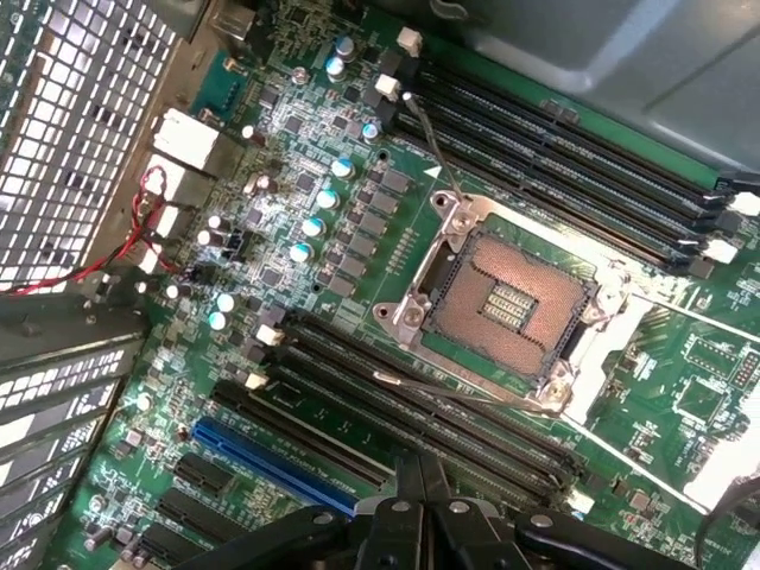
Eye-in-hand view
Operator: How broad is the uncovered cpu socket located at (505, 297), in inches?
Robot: 2.4
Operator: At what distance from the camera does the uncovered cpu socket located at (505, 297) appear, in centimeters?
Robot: 20.7
